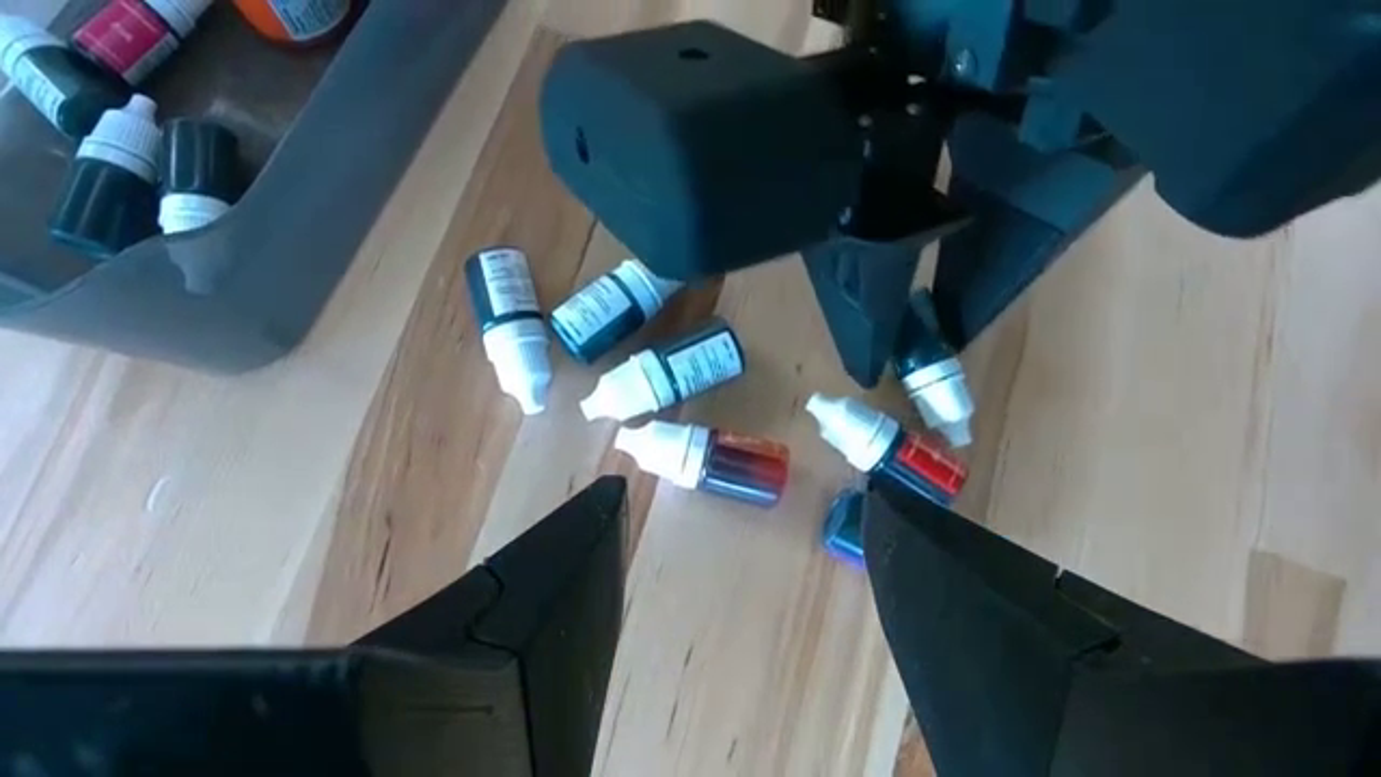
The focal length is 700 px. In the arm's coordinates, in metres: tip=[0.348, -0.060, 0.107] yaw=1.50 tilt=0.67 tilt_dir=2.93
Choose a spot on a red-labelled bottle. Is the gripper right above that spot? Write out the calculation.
Red-labelled bottle: pixel (730, 465)
Going straight down, the gripper lands at: (696, 566)
Offset right in the image ≈ 0.007 m
Offset up in the image ≈ 0.026 m
Image right, in the arm's axes = (cos(yaw), sin(yaw)) = (cos(1.50), sin(1.50)) = (0.071, 0.997)
Image up, in the arm's axes = (-sin(yaw), cos(yaw)) = (-0.997, 0.071)
Move = offset right * image right + offset up * image up = 0.007 * (0.071, 0.997) + 0.026 * (-0.997, 0.071) = (-0.025, 0.009) m
Target = tip + move = (0.348, -0.060) + (-0.025, 0.009) = (0.323, -0.051) m
Length of the move = sqrt((-0.025)^2 + 0.009^2) = 0.027 m
Lined up (within 0.02 m)? 0.027 >= 0.02, so no
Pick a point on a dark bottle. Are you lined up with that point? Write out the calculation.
Dark bottle: pixel (102, 219)
Going straight down, the gripper lands at: (696, 566)
Offset right in the image ≈ -0.171 m
Offset up in the image ≈ 0.093 m
Image right, in the arm's axes = (cos(yaw), sin(yaw)) = (cos(1.50), sin(1.50)) = (0.071, 0.997)
Image up, in the arm's axes = (-sin(yaw), cos(yaw)) = (-0.997, 0.071)
Move = offset right * image right + offset up * image up = -0.171 * (0.071, 0.997) + 0.093 * (-0.997, 0.071) = (-0.105, -0.164) m
Target = tip + move = (0.348, -0.060) + (-0.105, -0.164) = (0.243, -0.224) m
Length of the move = sqrt((-0.105)^2 + (-0.164)^2) = 0.195 m
Lined up (within 0.02 m)? 0.195 >= 0.02, so no
